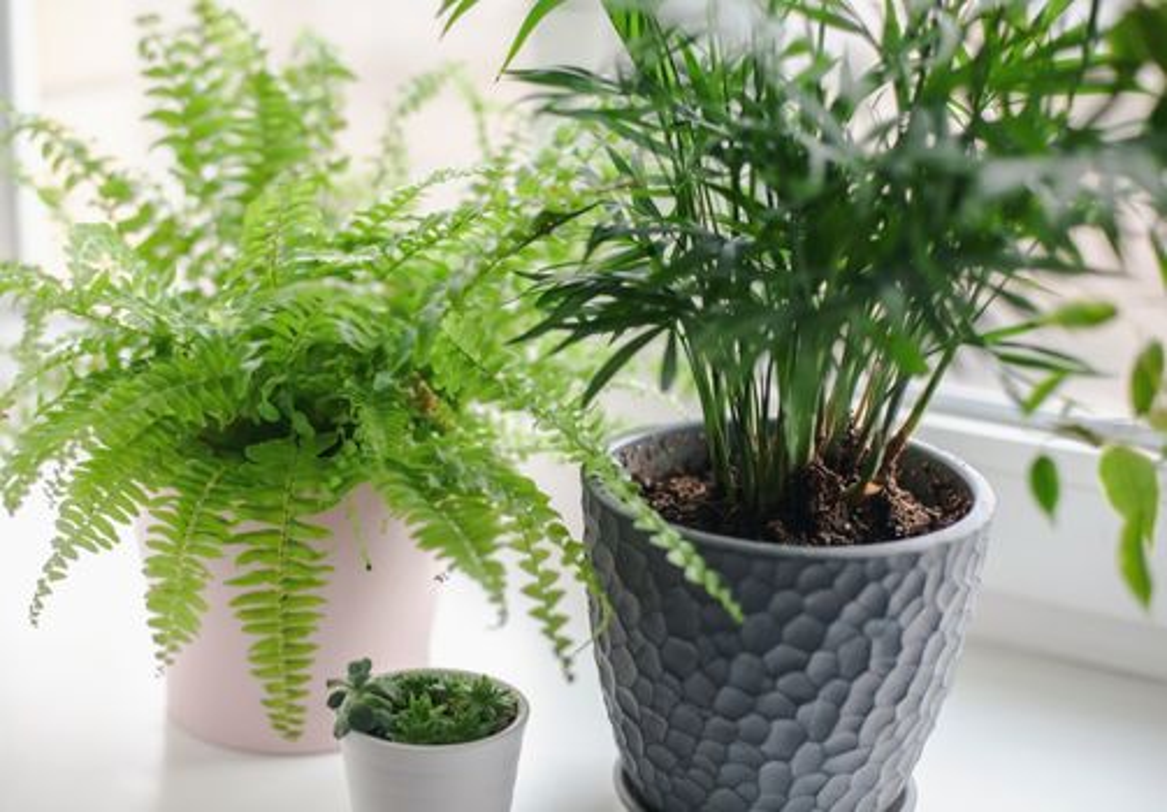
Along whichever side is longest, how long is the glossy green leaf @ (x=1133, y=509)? I make the glossy green leaf @ (x=1133, y=509) about 5.8 cm.
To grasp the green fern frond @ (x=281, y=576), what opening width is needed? It's about 4.4 cm across.
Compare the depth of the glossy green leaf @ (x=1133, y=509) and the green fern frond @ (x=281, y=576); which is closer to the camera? I'd say the glossy green leaf.
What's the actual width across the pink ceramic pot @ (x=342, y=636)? About 14.1 cm.
